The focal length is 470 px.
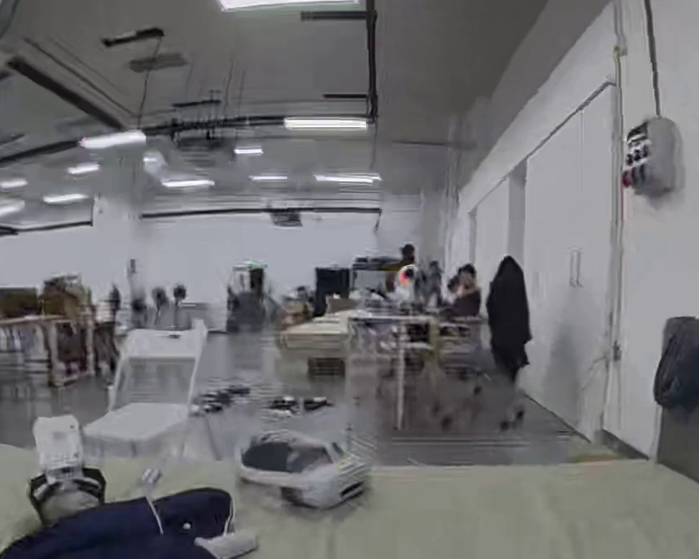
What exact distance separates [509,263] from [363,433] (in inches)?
59.52

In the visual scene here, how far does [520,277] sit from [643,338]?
106.0 centimetres

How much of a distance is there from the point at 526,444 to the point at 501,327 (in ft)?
2.577

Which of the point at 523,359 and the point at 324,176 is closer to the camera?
the point at 523,359

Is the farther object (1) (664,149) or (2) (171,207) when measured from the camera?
(2) (171,207)

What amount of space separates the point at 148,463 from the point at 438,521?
2.409 ft

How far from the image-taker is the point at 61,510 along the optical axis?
71.8cm

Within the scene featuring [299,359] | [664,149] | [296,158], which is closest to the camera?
[664,149]

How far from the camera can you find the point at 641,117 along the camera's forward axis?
7.205ft

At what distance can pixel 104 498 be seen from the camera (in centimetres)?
77.5

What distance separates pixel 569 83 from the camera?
3.267 m

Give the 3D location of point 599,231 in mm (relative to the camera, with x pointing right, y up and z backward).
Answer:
(1565, 367, -2703)

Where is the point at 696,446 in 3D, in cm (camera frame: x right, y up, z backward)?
(77.7, -35.0, -80.1)

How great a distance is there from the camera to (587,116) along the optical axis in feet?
9.623

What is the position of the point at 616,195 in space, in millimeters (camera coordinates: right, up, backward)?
(1553, 569, -2480)

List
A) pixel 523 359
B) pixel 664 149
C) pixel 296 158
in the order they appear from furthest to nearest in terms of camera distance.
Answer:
pixel 296 158
pixel 523 359
pixel 664 149

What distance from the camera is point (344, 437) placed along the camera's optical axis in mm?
2790

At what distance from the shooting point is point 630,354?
219.0 centimetres

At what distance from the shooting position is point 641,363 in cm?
207.2

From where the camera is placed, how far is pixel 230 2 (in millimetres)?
3619

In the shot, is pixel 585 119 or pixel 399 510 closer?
pixel 399 510

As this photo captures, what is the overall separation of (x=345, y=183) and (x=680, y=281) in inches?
209.04

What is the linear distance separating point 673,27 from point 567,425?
105.14 inches
